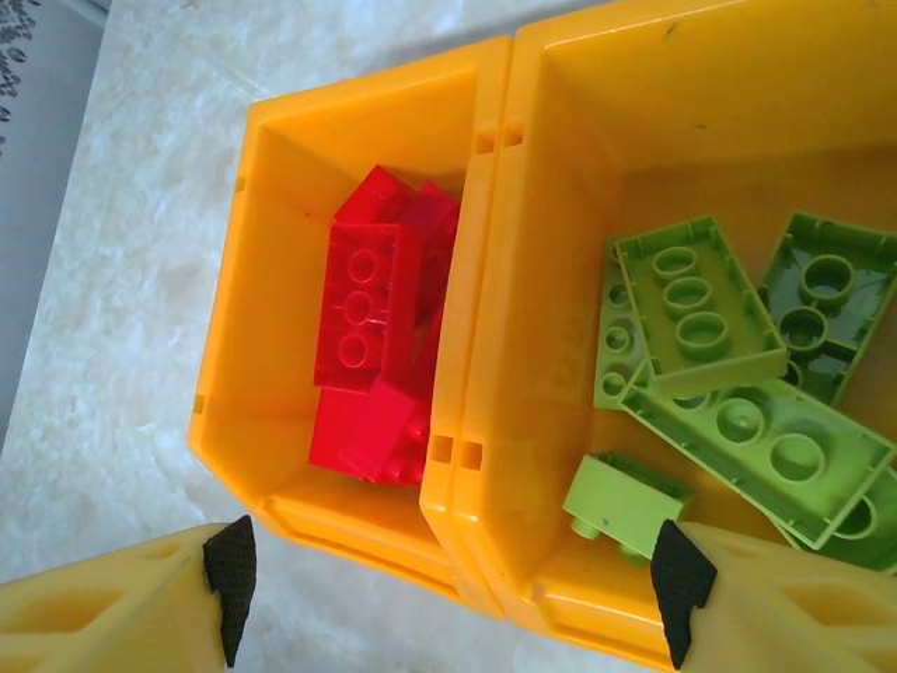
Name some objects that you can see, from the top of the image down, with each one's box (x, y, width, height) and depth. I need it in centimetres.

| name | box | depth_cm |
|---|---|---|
| orange plastic bin | [453, 0, 444, 667] | 17.5 |
| orange plastic bin | [189, 38, 323, 576] | 19.6 |
| red toy brick | [335, 165, 80, 59] | 24.0 |
| red toy brick | [399, 181, 61, 137] | 22.4 |
| green toy brick | [758, 213, 139, 192] | 15.9 |
| green toy brick | [617, 217, 171, 181] | 14.9 |
| red toy brick | [314, 224, 109, 167] | 20.6 |
| green toy brick | [593, 238, 50, 170] | 19.1 |
| green toy brick | [621, 367, 276, 183] | 14.1 |
| red toy brick | [339, 380, 91, 105] | 18.7 |
| red toy brick | [308, 388, 58, 90] | 23.0 |
| green toy brick | [563, 453, 131, 106] | 16.5 |

